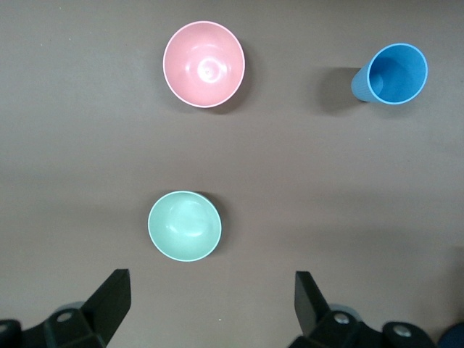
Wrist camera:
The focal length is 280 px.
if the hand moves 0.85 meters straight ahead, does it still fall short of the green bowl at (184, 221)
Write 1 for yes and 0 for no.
0
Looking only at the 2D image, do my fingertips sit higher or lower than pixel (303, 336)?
higher
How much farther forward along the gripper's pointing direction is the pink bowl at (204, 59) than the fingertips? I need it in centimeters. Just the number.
35.6
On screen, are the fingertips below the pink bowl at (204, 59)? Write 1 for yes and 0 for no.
1
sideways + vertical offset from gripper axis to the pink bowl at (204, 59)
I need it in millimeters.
left by 38, up by 223
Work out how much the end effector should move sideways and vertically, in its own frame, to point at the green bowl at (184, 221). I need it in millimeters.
left by 84, down by 78
